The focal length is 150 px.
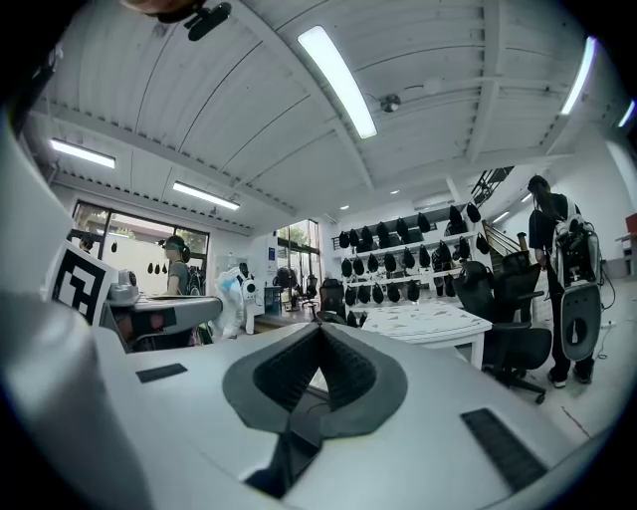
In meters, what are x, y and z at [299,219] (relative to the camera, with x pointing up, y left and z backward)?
(0.759, 0.528, -3.739)

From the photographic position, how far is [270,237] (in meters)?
5.022

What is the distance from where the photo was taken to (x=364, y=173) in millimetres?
2279

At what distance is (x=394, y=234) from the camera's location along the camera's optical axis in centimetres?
210.8

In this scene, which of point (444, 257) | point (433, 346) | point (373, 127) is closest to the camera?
point (433, 346)

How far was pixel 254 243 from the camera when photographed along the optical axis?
4.726m

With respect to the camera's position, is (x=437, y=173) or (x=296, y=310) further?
(x=296, y=310)

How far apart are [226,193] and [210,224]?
1383 millimetres

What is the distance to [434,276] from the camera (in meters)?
1.617

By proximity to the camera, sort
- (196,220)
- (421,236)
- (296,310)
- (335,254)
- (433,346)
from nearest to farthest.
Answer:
(433,346) → (421,236) → (196,220) → (296,310) → (335,254)

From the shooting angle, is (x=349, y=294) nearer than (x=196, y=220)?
Yes

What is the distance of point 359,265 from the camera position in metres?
2.086

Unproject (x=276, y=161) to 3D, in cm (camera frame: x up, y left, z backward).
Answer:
(138.1, 68.8, -212.7)

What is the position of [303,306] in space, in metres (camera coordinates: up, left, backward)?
(-1.977, 0.589, -5.043)

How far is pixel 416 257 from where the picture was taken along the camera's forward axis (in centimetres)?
179.7

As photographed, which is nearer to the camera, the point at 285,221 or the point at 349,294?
the point at 349,294

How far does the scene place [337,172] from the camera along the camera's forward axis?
2.503 metres

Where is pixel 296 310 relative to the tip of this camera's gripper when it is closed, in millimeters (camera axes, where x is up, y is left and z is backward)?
(-1904, 763, -4521)

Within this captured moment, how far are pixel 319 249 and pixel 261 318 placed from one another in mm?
3359

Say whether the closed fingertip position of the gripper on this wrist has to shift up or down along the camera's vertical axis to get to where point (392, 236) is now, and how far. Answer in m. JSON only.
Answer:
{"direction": "up", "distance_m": 0.245}

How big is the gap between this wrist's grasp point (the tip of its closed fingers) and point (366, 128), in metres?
1.852

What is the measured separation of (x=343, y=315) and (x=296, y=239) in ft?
10.980

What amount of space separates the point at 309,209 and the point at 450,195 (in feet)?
20.153

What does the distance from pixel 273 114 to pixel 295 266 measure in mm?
4489

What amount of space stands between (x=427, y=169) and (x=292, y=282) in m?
4.872

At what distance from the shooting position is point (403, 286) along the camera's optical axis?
1807mm

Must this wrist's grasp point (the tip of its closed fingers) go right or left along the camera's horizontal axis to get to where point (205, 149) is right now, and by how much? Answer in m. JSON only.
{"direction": "left", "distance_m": 1.624}
